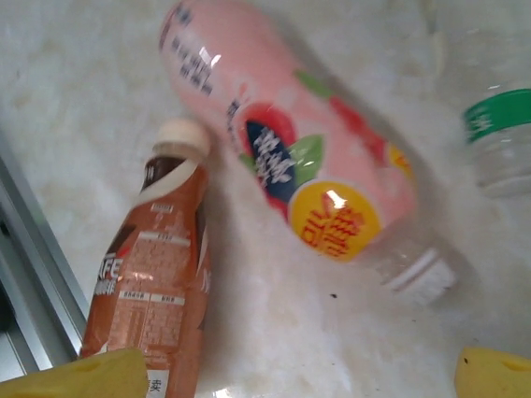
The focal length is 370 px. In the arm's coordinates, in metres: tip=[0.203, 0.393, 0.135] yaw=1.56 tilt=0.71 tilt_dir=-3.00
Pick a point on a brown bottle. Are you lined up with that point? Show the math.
Brown bottle: at (154, 300)
Going straight down, the gripper lands at: (328, 340)
Offset right in the image ≈ -0.078 m
Offset up in the image ≈ 0.020 m
Image right, in the arm's axes = (cos(yaw), sin(yaw)) = (cos(1.56), sin(1.56)) = (0.011, 1.000)
Image up, in the arm's axes = (-sin(yaw), cos(yaw)) = (-1.000, 0.011)
Move = offset right × image right + offset up × image up = -0.078 × (0.011, 1.000) + 0.020 × (-1.000, 0.011) = (-0.021, -0.078) m
New position = tip + move = (0.203, 0.393) + (-0.021, -0.078) = (0.182, 0.315) m
Length of the move = √((-0.021)² + (-0.078)²) = 0.081 m
Lined up (within 0.02 m)? 0.081 ≥ 0.02, so no
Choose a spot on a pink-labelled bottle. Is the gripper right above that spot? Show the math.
Pink-labelled bottle: at (299, 159)
Going straight down, the gripper lands at: (328, 340)
Offset right in the image ≈ -0.008 m
Offset up in the image ≈ 0.084 m
Image right, in the arm's axes = (cos(yaw), sin(yaw)) = (cos(1.56), sin(1.56)) = (0.011, 1.000)
Image up, in the arm's axes = (-sin(yaw), cos(yaw)) = (-1.000, 0.011)
Move = offset right × image right + offset up × image up = -0.008 × (0.011, 1.000) + 0.084 × (-1.000, 0.011) = (-0.084, -0.007) m
New position = tip + move = (0.203, 0.393) + (-0.084, -0.007) = (0.119, 0.386) m
Length of the move = √((-0.084)² + (-0.007)²) = 0.084 m
Lined up (within 0.02 m)? 0.084 ≥ 0.02, so no
